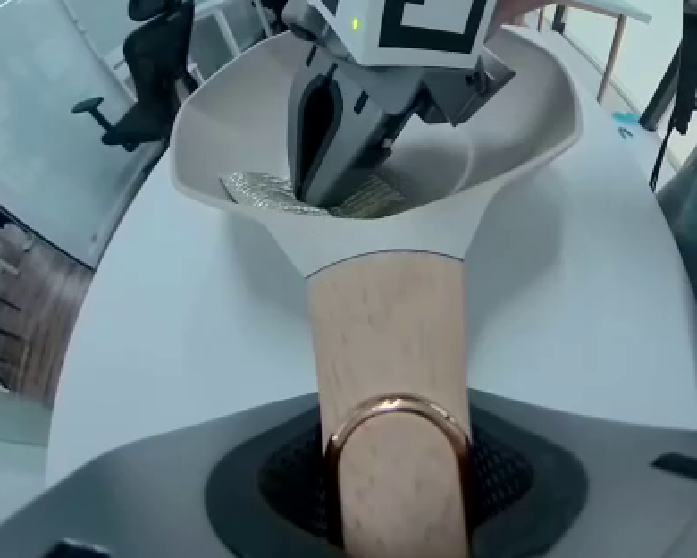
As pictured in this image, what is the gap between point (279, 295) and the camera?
209 millimetres

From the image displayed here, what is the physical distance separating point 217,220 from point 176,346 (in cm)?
12.4

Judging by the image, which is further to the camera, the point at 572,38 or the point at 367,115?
the point at 572,38

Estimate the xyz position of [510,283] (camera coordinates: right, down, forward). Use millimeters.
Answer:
(115, 5, 172)

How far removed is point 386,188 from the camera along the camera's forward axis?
8.45 inches

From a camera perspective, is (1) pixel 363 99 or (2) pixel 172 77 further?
(2) pixel 172 77

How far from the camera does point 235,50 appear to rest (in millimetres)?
1768

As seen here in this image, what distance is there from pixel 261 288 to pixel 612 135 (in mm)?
424

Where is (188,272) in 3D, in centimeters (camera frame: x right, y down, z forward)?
(-14.9, -0.4, 23.9)

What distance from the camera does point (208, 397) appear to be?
0.186 meters

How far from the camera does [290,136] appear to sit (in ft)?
0.616

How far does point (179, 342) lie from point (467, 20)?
0.281 metres

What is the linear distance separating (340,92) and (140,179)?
2316mm

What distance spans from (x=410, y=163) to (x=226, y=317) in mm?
211

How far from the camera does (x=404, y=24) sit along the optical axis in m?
0.073

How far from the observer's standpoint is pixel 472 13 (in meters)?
0.074

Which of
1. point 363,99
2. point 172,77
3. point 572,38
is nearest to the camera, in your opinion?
point 363,99

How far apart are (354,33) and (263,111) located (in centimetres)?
22.0

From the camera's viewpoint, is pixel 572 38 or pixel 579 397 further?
pixel 572 38

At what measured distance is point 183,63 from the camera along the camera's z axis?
1115 mm

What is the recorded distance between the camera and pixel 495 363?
0.505 ft

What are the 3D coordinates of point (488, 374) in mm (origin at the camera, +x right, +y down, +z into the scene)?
(87, 62, 153)

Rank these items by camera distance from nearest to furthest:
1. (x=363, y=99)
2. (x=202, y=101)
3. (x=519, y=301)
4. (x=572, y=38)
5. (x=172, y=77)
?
(x=363, y=99) < (x=519, y=301) < (x=202, y=101) < (x=172, y=77) < (x=572, y=38)
